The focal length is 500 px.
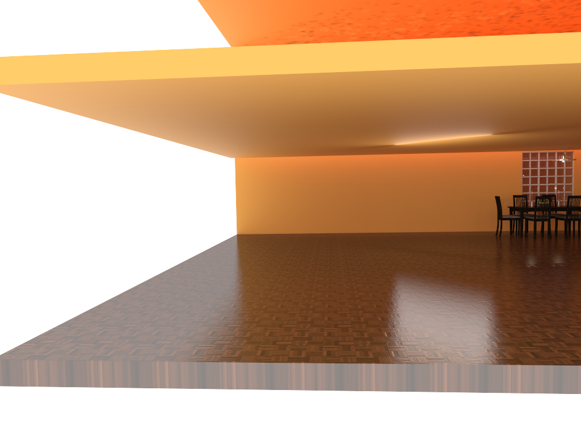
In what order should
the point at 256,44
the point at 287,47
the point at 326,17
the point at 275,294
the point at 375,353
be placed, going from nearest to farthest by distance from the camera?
1. the point at 287,47
2. the point at 375,353
3. the point at 275,294
4. the point at 326,17
5. the point at 256,44

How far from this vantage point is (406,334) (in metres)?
3.57

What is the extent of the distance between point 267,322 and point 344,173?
7.66 meters

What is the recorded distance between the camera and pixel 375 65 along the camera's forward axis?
288cm

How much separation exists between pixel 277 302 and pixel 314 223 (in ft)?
22.4

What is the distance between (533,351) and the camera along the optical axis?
315cm

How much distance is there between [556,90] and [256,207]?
832 centimetres

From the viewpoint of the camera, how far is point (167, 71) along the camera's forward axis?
2981mm

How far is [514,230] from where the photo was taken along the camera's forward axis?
1104 centimetres

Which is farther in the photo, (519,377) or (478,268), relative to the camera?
(478,268)

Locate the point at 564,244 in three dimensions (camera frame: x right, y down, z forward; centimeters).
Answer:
(460, 45, 844)

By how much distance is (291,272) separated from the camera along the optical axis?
6.26 m

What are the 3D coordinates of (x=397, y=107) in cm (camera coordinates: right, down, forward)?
(91, -94, 428)

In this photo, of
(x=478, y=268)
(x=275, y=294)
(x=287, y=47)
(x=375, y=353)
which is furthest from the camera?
(x=478, y=268)

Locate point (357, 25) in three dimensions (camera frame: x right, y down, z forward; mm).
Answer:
(1310, -3774, 9887)

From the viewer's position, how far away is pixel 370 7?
29.1 feet

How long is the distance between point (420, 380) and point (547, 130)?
4.71 meters

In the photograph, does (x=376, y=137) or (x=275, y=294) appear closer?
(x=275, y=294)

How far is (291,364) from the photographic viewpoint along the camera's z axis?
3.03 m

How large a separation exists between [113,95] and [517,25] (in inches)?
363

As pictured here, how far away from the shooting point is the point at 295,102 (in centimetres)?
392

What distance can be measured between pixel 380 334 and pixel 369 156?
8008 mm
